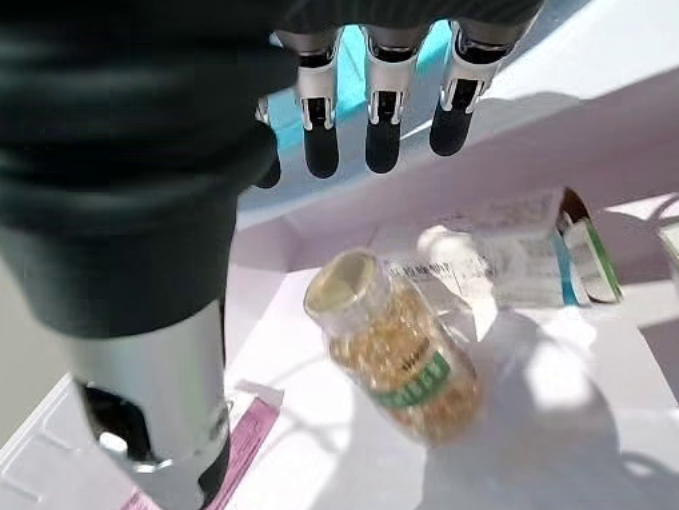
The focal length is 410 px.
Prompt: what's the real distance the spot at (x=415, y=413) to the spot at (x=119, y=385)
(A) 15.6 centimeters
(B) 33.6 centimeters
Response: A

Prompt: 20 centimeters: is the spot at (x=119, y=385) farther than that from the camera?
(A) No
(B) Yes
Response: A

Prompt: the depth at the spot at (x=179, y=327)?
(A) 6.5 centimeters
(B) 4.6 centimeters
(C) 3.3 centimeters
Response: A

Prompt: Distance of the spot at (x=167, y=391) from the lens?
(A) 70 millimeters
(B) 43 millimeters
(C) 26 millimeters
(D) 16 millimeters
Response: A

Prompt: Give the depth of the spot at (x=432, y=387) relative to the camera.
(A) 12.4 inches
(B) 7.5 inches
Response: B

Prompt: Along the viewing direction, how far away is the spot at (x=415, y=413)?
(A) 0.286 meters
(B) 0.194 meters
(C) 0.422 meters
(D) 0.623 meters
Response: B

